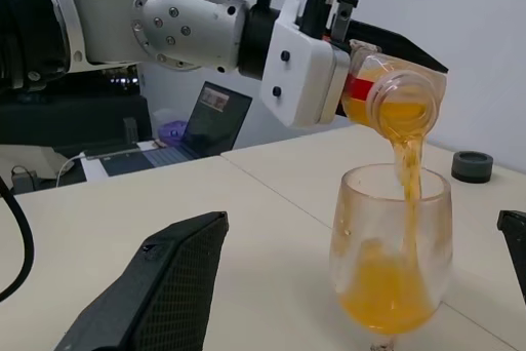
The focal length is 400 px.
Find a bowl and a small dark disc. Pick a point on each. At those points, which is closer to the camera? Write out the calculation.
Bowl: at (388, 299), depth: about 22.3 cm
Small dark disc: at (474, 165), depth: about 64.8 cm
Comparison: 22.3 < 64.8
Answer: bowl
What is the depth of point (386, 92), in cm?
22.1
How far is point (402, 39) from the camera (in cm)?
26.9
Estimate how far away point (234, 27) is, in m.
0.249
